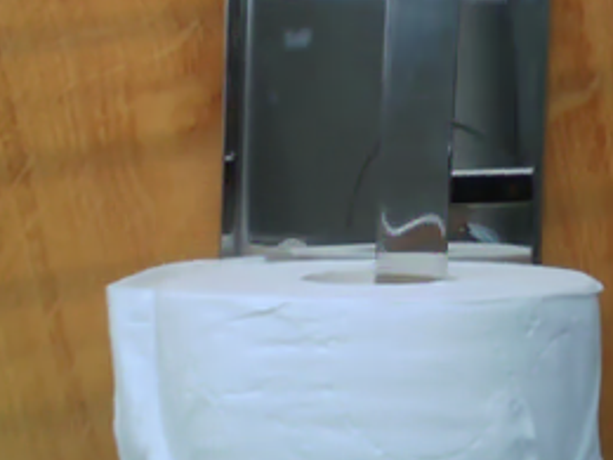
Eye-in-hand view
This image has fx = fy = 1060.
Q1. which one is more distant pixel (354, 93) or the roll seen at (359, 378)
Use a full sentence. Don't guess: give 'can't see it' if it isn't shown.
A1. Depth comparison of pixel (354, 93) and the roll seen at (359, 378): the farther is pixel (354, 93).

